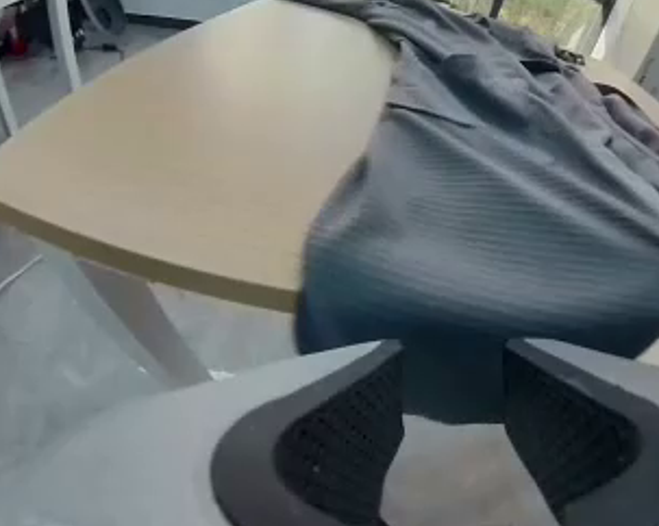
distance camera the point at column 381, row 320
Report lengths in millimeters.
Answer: approx. 147 millimeters
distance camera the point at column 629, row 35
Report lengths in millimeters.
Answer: approx. 1177 millimeters
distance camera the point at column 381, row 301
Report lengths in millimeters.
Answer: approx. 145 millimeters
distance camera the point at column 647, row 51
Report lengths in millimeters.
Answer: approx. 1052 millimeters
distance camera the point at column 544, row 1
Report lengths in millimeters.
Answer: approx. 1547 millimeters
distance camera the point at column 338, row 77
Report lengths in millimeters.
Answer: approx. 318 millimeters
